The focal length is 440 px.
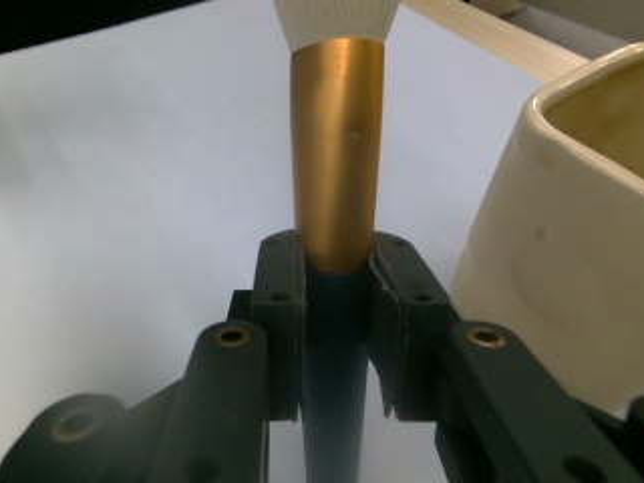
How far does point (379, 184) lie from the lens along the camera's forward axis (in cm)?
27.4

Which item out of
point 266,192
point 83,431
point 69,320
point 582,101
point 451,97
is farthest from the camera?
point 451,97

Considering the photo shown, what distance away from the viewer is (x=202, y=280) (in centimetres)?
22.8

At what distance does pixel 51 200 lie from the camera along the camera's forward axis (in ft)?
0.874

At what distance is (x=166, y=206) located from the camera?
0.263 m

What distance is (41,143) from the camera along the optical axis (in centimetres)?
30.4

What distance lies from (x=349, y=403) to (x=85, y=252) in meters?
0.206

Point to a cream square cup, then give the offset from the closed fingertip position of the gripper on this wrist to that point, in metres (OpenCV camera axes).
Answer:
(610, 232), offset (0.078, -0.009, 0.013)

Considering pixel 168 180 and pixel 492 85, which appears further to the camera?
pixel 492 85

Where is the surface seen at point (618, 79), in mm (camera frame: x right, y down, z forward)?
(107, -59, 165)

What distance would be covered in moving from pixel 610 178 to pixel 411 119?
21.0 centimetres

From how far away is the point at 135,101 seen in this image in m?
0.338

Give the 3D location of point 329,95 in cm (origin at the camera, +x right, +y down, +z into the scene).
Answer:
(0.1, -2.5, 7.5)

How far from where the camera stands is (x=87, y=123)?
318mm

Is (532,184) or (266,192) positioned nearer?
(532,184)

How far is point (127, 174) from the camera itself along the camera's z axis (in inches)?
11.10

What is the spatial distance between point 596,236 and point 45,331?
0.769ft

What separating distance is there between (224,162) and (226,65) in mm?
128
